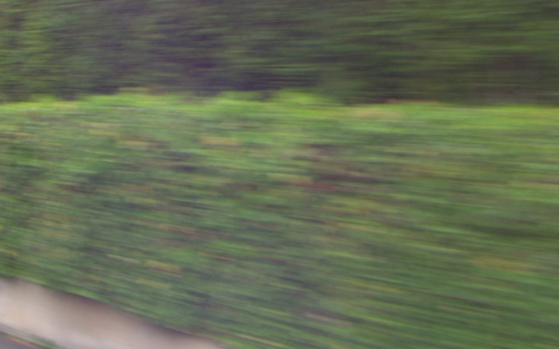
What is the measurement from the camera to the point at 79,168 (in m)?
4.44

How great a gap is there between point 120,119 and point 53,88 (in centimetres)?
205

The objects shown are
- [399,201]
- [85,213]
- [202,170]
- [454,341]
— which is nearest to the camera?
[454,341]

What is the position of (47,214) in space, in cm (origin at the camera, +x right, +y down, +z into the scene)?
(-184, 30, 468)

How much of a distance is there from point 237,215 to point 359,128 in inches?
36.3

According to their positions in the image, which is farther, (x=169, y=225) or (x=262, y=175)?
(x=169, y=225)

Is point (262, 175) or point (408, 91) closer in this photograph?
point (262, 175)

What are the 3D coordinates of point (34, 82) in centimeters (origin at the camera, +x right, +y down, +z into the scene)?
(-253, -93, 615)

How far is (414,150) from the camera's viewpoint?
360 cm

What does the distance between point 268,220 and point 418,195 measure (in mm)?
892

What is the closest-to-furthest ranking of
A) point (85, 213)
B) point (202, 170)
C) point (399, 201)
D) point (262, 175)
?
point (399, 201) < point (262, 175) < point (202, 170) < point (85, 213)

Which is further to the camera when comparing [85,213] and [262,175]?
[85,213]

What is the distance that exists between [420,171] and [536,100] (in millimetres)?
1102

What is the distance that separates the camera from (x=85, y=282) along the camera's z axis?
4.49 metres

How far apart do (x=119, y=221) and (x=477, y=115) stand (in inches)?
95.8

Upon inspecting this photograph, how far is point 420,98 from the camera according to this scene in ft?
14.6

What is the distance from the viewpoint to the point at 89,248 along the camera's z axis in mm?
4519

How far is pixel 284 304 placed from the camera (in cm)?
376

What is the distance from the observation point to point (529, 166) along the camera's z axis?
11.2ft

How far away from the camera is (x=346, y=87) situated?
14.9ft

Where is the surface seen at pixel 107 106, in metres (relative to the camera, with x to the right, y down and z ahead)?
(-1.31, -0.50, 4.60)

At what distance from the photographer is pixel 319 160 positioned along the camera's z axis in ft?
12.7

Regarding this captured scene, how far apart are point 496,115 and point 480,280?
2.86ft
